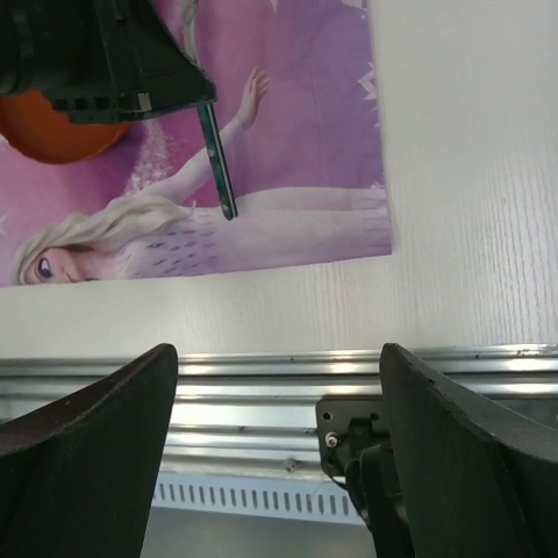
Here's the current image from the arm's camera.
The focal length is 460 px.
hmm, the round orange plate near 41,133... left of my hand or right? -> left
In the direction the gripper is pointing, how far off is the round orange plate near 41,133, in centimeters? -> 30.2
